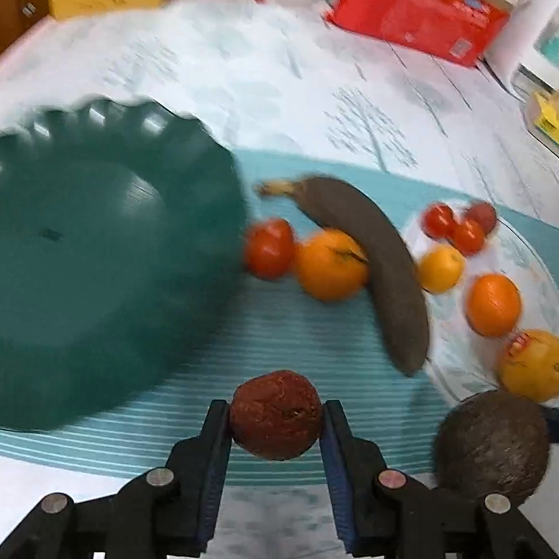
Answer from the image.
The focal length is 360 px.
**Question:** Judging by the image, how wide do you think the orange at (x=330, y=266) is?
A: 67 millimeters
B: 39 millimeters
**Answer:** B: 39 millimeters

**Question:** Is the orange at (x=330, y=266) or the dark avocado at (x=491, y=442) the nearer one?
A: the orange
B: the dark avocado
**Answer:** B: the dark avocado

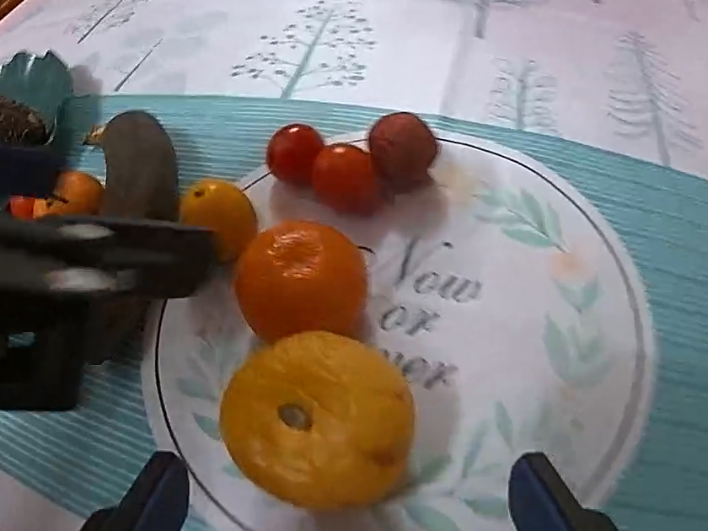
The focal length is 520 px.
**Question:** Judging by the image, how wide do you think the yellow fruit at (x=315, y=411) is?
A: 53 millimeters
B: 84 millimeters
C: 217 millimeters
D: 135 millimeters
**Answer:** A: 53 millimeters

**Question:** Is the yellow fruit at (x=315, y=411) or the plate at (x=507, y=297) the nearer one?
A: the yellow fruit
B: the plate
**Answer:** A: the yellow fruit

